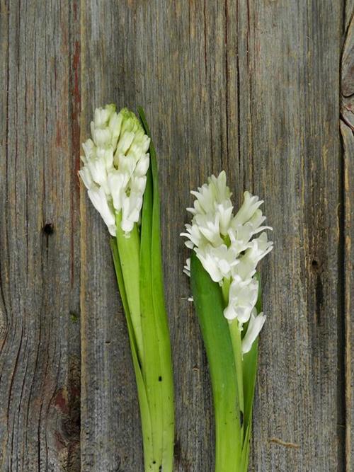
The clustered florets near (229, 248) — how wide is it in reality? 2.0 inches
The clustered florets near (229, 248) — how long is it? 4.3 inches
